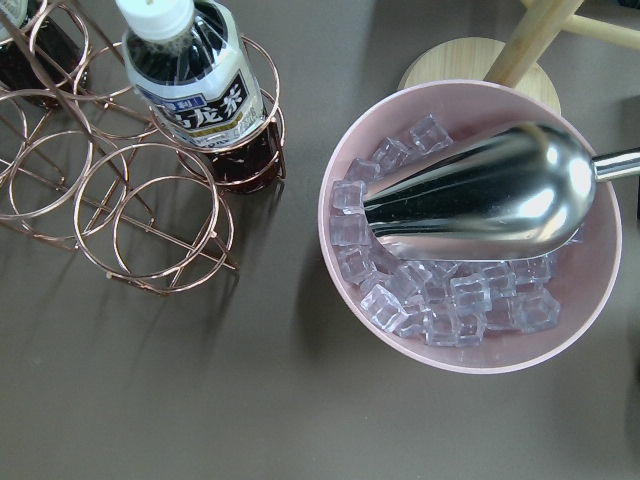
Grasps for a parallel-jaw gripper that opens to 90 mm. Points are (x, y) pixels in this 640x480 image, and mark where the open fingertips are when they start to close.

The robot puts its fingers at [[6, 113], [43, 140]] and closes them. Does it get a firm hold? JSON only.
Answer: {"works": false, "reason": "finger_hits_object"}

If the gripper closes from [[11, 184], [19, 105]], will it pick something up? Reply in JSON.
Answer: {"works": false, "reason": "finger_hits_object"}

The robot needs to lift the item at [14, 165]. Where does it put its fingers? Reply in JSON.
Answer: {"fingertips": [[17, 151], [55, 181]]}

